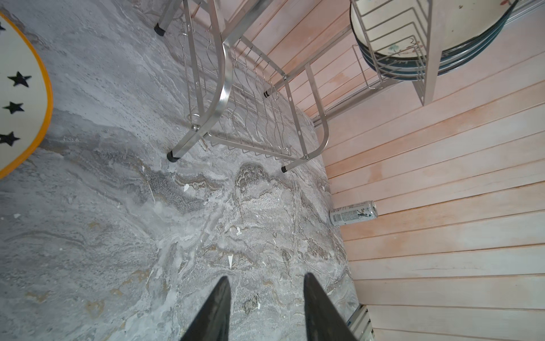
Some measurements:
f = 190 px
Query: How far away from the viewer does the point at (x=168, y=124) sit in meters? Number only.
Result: 0.304
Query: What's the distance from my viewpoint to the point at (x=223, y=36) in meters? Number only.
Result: 0.214
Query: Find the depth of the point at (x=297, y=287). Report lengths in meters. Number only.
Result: 0.429
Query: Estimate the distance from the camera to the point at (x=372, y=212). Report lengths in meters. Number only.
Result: 0.603
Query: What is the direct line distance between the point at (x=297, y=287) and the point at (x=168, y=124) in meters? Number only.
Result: 0.404
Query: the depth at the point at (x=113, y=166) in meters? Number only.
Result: 0.230
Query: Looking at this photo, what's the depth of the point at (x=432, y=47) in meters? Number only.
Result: 0.194
